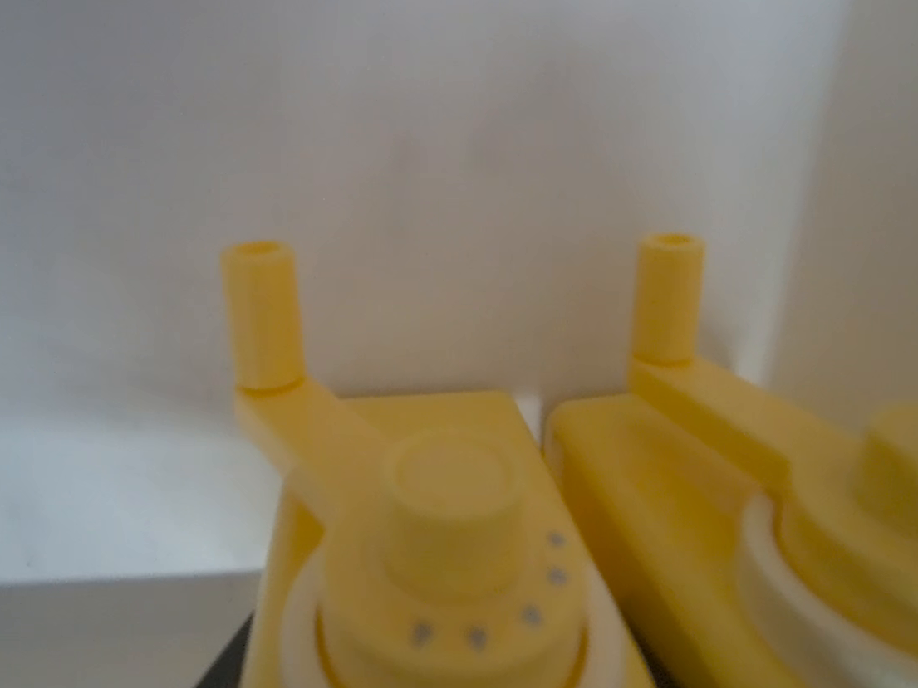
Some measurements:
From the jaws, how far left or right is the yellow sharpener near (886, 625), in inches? right by 1.8 inches
